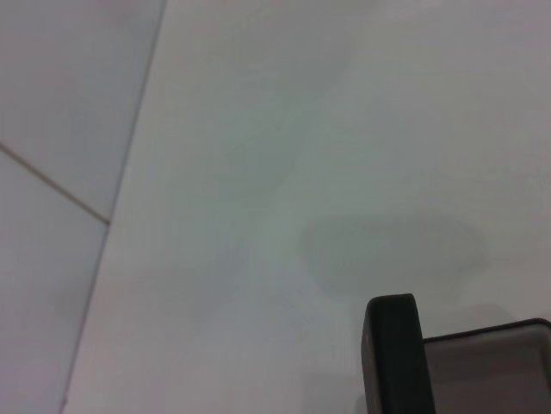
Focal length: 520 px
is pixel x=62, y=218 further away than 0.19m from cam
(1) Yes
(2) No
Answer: 1
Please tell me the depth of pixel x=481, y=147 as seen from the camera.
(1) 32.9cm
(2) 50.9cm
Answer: 1
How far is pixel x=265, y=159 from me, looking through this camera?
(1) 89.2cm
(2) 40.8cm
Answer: 2
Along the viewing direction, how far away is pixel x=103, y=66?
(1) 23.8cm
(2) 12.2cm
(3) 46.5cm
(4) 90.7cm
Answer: 3
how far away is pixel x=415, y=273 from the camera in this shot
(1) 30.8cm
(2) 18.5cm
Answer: 1
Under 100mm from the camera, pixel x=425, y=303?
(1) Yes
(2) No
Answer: 2
